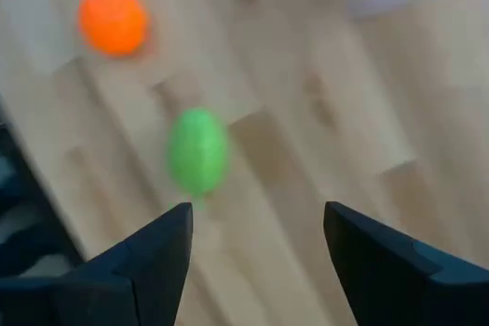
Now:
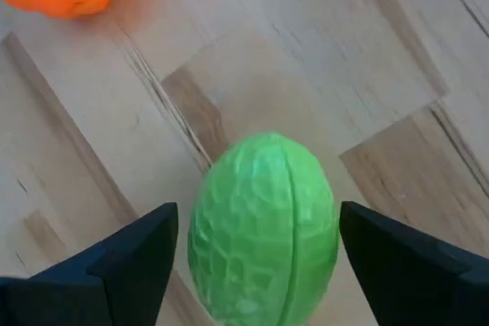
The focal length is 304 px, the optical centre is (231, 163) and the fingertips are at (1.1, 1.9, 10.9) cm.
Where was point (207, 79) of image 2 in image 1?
[176, 87]
